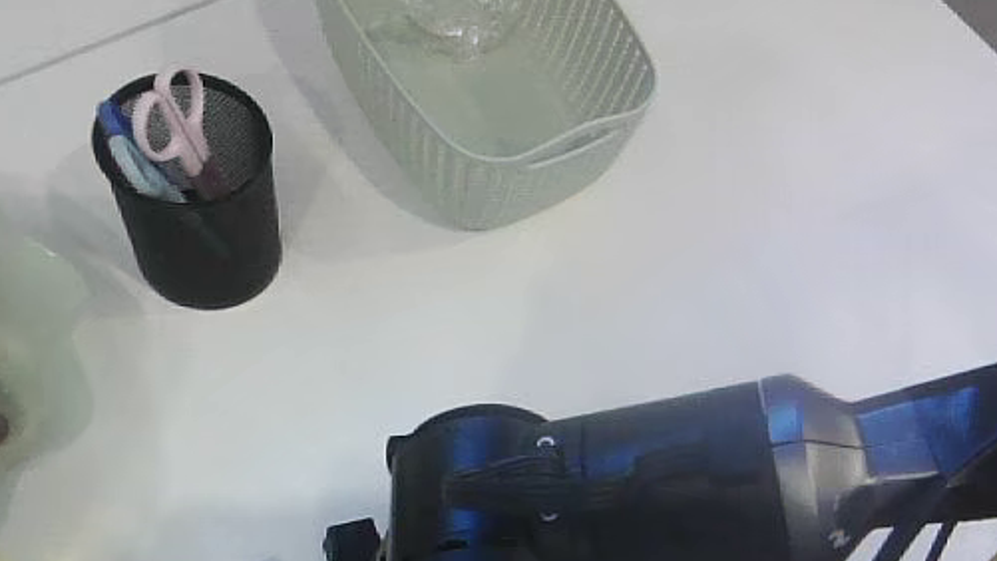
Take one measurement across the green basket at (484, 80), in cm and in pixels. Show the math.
Physical span ≈ 18.6 cm
Edge pixels: (357, 104), (647, 104)
Apparent span = 647 - 357 = 290 px
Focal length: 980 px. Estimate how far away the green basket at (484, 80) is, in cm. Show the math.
Depth = focal length × physical span / apparent span = 980 × 18.6 / 290 = 62.9 cm
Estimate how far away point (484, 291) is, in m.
0.615
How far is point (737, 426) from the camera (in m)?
0.283
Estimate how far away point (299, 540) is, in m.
0.528
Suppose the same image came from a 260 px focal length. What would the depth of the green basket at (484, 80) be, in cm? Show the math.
Depth = focal length × physical span / apparent span = 260 × 18.6 / 290 = 16.7 cm
